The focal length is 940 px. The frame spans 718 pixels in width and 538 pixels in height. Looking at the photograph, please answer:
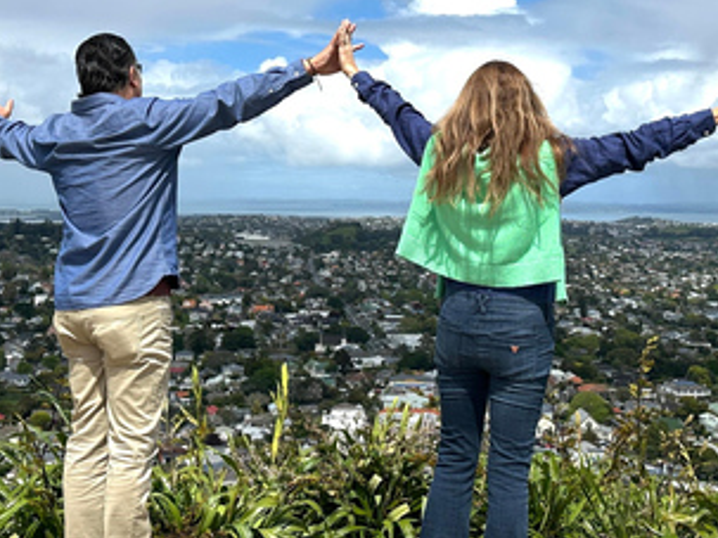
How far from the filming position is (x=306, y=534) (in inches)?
216

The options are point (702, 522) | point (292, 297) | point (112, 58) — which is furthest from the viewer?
point (292, 297)

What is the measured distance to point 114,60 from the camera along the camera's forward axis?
345 centimetres

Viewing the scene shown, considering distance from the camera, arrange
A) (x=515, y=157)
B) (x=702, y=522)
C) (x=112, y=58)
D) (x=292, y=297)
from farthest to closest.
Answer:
(x=292, y=297) > (x=702, y=522) > (x=112, y=58) > (x=515, y=157)

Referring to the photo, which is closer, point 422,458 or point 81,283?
point 81,283

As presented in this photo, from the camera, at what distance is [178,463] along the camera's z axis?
5732 millimetres

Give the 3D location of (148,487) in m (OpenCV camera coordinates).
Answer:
(-0.74, 0.77, 3.33)

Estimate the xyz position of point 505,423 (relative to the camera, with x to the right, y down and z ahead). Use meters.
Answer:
(0.46, 0.48, 2.94)

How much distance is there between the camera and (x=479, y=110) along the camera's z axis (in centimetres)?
296

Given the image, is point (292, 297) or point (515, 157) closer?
point (515, 157)

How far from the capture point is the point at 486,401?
3.10 m

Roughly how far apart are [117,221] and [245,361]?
6.64 metres

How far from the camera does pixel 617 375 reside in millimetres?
16852

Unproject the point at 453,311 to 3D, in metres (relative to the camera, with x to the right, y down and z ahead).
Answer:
(0.30, 0.14, 2.98)

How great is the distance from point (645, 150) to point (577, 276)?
37.3 m

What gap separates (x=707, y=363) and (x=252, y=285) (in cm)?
1130

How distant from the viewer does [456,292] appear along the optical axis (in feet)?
9.84

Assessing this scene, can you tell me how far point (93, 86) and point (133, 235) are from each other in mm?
612

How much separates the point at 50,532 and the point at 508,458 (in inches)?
114

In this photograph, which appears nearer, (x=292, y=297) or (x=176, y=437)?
(x=176, y=437)

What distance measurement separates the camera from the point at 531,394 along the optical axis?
2.94 m

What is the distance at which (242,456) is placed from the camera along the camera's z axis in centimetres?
592

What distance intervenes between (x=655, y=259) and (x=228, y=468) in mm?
53905
